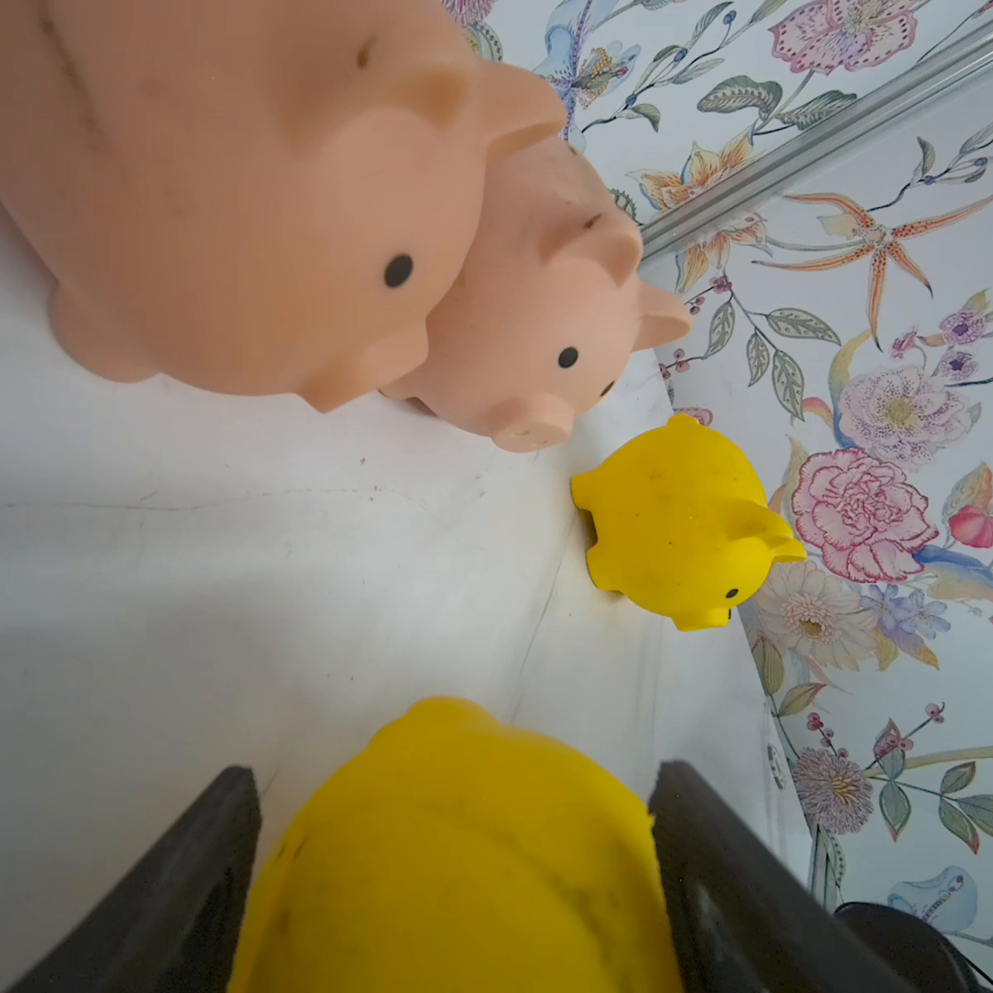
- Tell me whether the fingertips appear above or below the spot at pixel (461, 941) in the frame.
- Above
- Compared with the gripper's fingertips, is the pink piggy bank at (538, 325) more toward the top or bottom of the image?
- Top
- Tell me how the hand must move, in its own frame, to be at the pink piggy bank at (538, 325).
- Right: 2.7 cm; up: 4.9 cm; forward: 12.3 cm
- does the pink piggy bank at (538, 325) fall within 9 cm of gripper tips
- No
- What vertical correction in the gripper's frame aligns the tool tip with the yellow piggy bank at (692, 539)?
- Down: 7.4 cm
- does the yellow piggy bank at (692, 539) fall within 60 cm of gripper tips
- Yes
